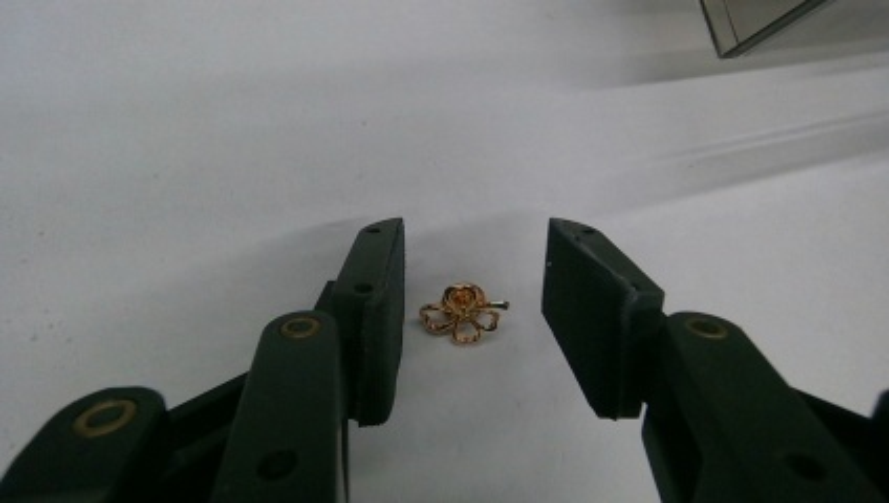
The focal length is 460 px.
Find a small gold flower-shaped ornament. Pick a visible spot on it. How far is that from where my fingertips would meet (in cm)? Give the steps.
Where the fingertips would meet: at (483, 282), depth ≈ 11.4 cm
Small gold flower-shaped ornament: at (462, 311), depth ≈ 11.6 cm
Ahead = object depth - fingertip depth = 11.6 - 11.4 = 0.2 cm
Right of the fingertips ≈ -0.5 cm
Down from the fingertips ≈ 0.8 cm
Total distance = sqrt(ahead^2 + right^2 + down^2) = sqrt(0.2^2 + (-0.5)^2 + 0.8^2) = 1.0 cm
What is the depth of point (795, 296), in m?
0.151
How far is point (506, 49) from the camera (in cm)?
14.3
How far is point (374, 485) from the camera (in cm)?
10.7
